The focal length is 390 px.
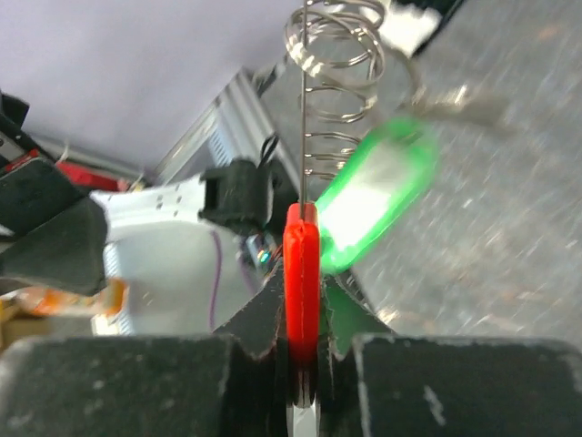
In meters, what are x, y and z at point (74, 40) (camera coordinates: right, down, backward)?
(-0.313, -0.258, -0.581)

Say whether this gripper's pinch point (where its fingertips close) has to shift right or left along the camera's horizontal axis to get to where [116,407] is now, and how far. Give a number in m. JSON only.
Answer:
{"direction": "left", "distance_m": 0.019}

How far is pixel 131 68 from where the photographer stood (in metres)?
0.645

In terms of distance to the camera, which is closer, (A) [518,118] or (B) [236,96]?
(A) [518,118]

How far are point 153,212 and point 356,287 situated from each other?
0.267 m

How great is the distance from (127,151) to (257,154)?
29.4 centimetres

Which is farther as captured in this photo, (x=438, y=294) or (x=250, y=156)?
(x=250, y=156)

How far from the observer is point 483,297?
1.295ft

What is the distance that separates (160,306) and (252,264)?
0.234m

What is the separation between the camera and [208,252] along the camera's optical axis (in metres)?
0.676

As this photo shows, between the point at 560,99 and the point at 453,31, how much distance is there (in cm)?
15.9

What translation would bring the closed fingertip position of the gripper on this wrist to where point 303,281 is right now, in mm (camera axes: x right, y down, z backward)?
(-3, -4, 67)

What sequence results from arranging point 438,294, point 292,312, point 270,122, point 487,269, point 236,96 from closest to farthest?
point 292,312 → point 487,269 → point 438,294 → point 270,122 → point 236,96

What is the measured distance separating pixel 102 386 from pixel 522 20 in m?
0.532

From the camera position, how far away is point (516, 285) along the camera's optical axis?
1.237ft

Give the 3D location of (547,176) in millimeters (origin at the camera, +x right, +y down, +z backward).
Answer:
(257, -42, -379)

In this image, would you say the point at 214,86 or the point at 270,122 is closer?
the point at 270,122

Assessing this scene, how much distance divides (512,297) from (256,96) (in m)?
0.503

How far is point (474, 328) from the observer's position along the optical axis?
0.394 meters

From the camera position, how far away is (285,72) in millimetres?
649

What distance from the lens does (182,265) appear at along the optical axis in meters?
0.714

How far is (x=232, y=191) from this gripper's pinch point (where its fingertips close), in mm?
318

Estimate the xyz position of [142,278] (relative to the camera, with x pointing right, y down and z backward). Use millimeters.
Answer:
(-291, 117, -783)

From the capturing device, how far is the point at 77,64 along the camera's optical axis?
610 mm

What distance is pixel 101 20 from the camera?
0.572 m

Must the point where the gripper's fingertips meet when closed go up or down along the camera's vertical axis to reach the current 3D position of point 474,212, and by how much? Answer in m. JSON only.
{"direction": "up", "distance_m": 0.024}

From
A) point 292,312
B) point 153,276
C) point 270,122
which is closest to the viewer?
point 292,312
